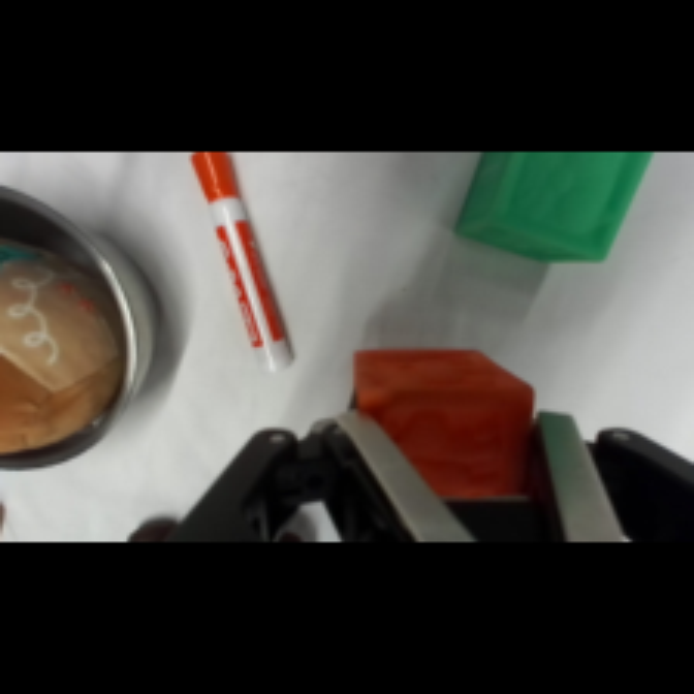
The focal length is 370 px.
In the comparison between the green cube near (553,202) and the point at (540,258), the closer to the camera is the green cube near (553,202).
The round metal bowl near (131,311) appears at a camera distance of 6.8 inches.
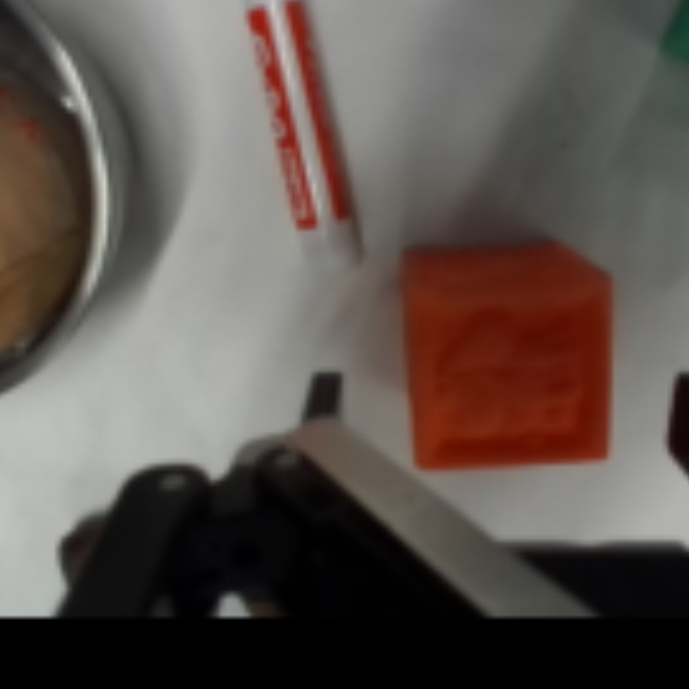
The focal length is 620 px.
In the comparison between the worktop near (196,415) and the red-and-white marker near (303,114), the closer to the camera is the red-and-white marker.
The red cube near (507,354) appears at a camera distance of 6.6 inches.
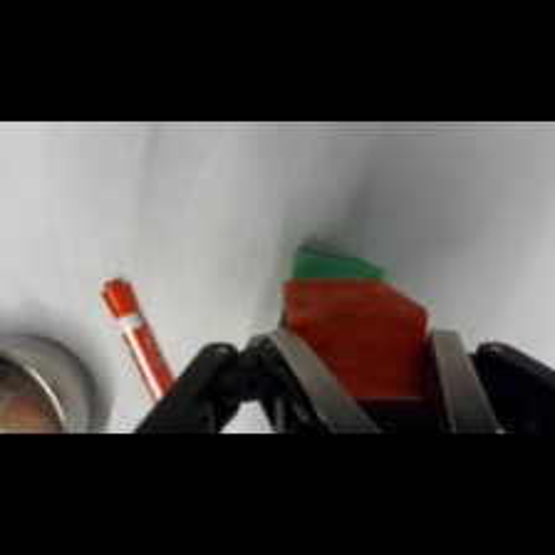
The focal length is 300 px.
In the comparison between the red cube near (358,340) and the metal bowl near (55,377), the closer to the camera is the red cube.
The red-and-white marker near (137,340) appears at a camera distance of 9.2 inches.
